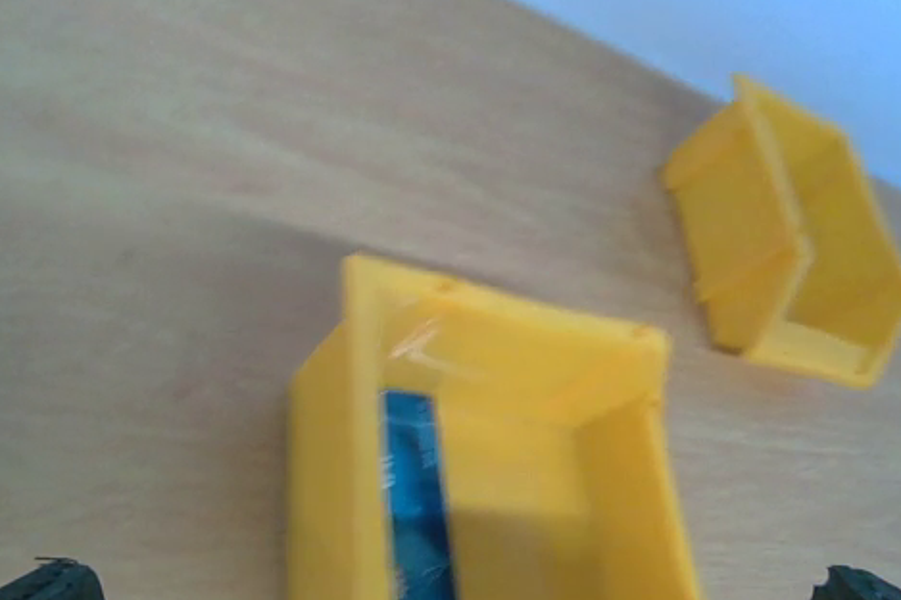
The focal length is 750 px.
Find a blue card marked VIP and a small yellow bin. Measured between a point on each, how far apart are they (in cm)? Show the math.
Blue card marked VIP: pixel (412, 439), depth ≈ 29.1 cm
Small yellow bin: pixel (792, 247), depth ≈ 40.7 cm
Gap across the image ≈ 22.0 cm
Depth gap = 40.7 - 29.1 = 11.6 cm
Straight-line distance = sqrt(gap across the image^2 + depth gap^2) = sqrt(22.0^2 + 11.6^2) = 24.9 cm
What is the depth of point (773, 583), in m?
0.39
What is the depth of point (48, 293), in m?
0.26
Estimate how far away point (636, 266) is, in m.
0.45
